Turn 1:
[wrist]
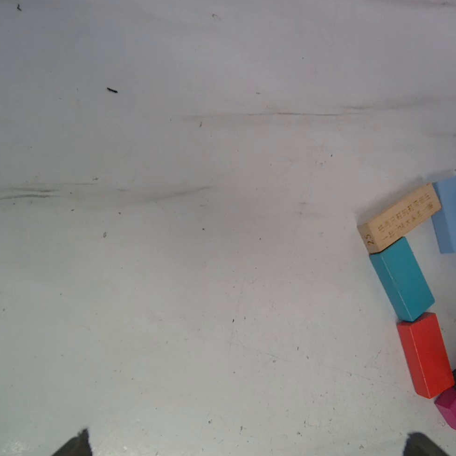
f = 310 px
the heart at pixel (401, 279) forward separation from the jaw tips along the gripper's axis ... 16 cm
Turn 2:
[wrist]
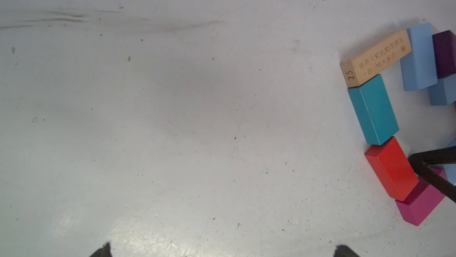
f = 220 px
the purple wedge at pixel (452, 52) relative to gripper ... 24 cm right / 5 cm up / 17 cm forward
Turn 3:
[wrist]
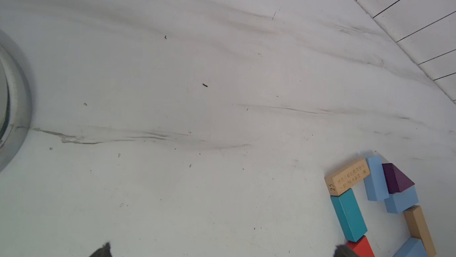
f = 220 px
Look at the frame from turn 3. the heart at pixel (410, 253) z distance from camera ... 33 cm
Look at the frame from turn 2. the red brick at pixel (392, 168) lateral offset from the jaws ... 18 cm right
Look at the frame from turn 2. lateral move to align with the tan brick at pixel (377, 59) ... 16 cm right
